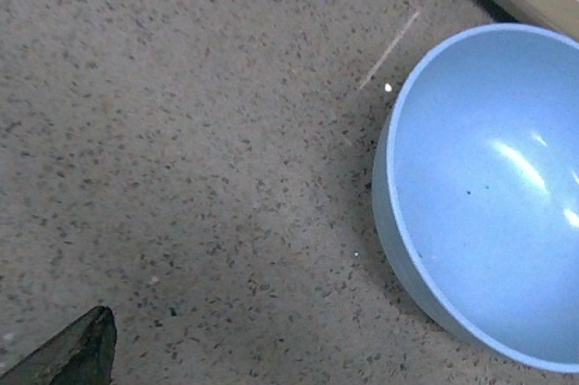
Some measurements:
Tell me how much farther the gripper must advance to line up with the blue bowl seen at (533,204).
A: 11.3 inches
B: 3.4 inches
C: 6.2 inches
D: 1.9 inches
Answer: C: 6.2 inches
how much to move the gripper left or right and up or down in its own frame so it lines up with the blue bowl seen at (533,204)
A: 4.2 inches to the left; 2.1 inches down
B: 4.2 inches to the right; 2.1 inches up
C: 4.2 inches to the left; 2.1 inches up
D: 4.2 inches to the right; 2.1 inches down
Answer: D: 4.2 inches to the right; 2.1 inches down
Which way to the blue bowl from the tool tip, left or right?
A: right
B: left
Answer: A: right
